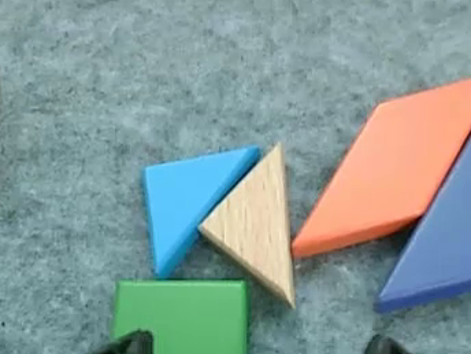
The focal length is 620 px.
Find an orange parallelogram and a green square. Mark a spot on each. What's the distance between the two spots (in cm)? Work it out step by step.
Orange parallelogram: at (389, 176), depth ≈ 16.0 cm
Green square: at (195, 320), depth ≈ 15.6 cm
Offset across the image ≈ 6.2 cm
Depth offset = 16.0 - 15.6 = 0.4 cm
Total distance = sqrt(offset across the image^2 + depth offset^2) = sqrt(6.2^2 + 0.4^2) = 6.2 cm
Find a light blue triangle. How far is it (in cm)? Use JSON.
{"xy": [182, 190], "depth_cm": 17.2}
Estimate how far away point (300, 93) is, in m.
0.186
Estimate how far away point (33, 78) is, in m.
0.210
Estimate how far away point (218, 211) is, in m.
0.167
